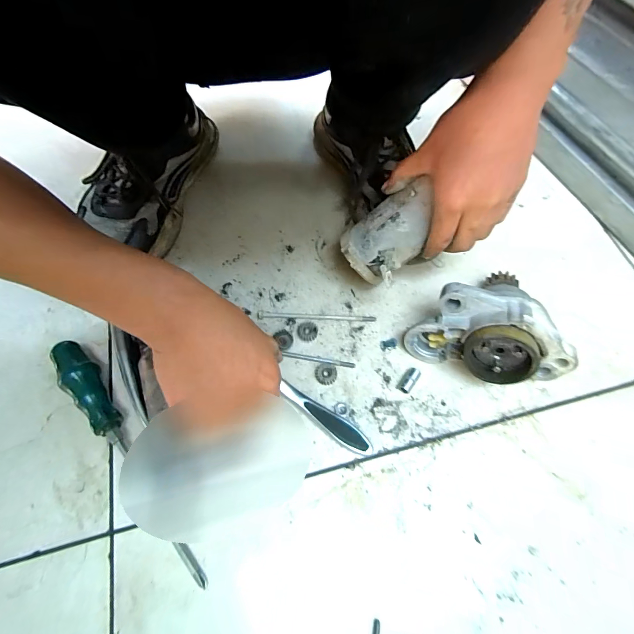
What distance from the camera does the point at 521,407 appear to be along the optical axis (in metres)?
0.349

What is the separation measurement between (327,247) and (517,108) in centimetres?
22.9

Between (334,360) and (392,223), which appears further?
(334,360)

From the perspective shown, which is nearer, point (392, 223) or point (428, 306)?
point (392, 223)

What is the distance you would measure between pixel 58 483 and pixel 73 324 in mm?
158

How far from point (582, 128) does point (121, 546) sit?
667 millimetres

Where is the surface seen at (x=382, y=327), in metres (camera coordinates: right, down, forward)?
(0.071, 0.011, 0.381)

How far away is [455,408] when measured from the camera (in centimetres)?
34.4

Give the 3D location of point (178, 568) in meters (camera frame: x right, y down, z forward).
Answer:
(-0.110, 0.200, 0.277)

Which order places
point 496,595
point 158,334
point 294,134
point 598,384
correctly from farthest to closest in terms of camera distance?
point 294,134, point 598,384, point 496,595, point 158,334

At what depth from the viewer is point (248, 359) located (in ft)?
0.850

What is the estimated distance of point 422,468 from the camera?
1.050 ft

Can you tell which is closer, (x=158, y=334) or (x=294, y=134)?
(x=158, y=334)

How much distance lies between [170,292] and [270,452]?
17.2 cm

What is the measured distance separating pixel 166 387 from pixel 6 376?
0.693ft

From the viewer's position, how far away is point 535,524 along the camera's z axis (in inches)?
11.86

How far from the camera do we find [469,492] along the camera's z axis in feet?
1.024

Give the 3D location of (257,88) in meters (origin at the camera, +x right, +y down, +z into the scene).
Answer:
(-0.090, -0.345, 0.526)

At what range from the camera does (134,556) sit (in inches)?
11.01

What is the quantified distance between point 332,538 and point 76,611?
0.199 metres

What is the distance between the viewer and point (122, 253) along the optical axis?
23.6 centimetres

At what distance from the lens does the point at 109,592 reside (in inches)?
10.60

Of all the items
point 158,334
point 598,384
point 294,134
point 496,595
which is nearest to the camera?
point 158,334
